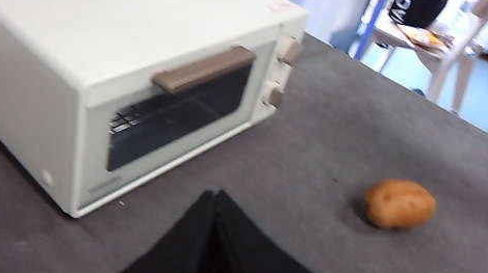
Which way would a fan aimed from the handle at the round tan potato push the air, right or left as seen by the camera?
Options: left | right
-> right
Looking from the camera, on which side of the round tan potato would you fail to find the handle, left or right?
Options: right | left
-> right
